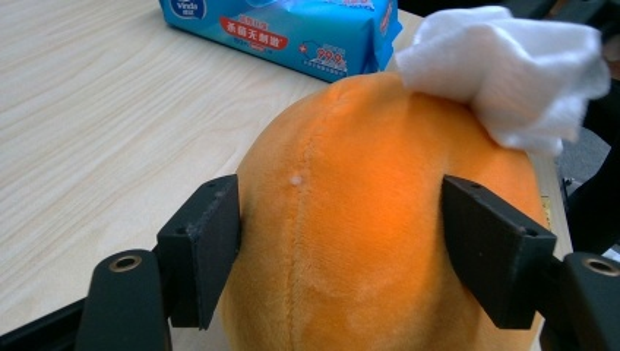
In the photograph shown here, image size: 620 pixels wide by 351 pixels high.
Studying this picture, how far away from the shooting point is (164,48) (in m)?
0.268

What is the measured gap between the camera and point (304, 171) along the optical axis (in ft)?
0.269

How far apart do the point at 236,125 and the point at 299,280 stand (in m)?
0.168

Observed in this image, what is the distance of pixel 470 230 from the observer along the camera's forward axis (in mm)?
75

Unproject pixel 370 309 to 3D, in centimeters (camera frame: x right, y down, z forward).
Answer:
(1.4, 3.0, 7.1)

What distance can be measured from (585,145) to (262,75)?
1761 mm

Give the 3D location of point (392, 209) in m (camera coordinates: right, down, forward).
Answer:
(0.021, 0.009, 0.079)

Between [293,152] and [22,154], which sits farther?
[22,154]

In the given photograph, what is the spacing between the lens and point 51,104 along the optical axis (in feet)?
0.678

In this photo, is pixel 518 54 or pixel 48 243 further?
pixel 48 243

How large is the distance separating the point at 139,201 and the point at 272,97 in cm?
12.6

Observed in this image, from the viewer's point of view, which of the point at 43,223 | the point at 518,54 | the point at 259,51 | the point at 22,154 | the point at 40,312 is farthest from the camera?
the point at 259,51

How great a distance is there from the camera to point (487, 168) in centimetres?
9.2

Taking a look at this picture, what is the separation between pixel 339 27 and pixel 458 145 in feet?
0.588

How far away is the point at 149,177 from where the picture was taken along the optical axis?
183 millimetres

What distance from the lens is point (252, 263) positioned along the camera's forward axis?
8.3 centimetres

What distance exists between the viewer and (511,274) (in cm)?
6.4

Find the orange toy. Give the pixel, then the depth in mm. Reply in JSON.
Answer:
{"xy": [366, 220], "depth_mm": 77}

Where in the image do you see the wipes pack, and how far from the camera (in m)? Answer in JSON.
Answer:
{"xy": [285, 28], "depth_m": 0.250}
